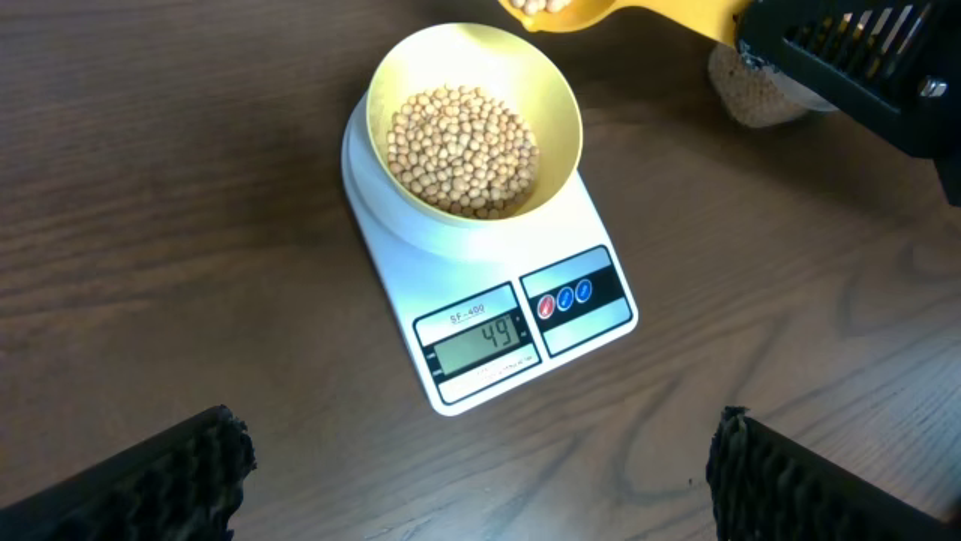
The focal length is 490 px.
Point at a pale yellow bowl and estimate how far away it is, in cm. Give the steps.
Location: (461, 53)
Endpoints: (395, 47), (548, 200)
Size in pixels = sqrt((548 - 395)^2 + (200 - 47)^2) = 216 px
Physical size: about 11.8 cm
Distance from the camera = focal length * physical size / size in pixels = 490 * 11.8 / 216 = 26.8 cm
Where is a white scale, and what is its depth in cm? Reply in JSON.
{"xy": [512, 301], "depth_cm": 30.7}
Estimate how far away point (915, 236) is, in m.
0.430
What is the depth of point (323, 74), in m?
0.339
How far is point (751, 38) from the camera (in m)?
0.172
